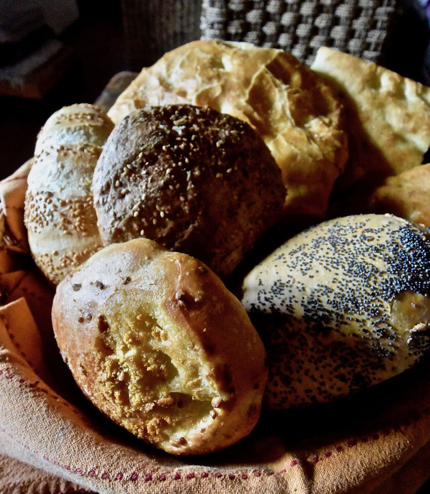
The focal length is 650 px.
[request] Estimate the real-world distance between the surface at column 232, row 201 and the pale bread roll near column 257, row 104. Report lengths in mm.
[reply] 77 millimetres
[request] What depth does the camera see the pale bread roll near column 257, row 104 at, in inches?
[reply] 12.1 inches
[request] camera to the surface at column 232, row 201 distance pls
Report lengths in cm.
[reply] 25.1 centimetres
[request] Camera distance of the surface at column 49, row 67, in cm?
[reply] 40.8 centimetres
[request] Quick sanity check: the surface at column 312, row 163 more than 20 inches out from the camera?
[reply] nope
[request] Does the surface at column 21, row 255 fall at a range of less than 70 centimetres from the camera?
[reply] yep
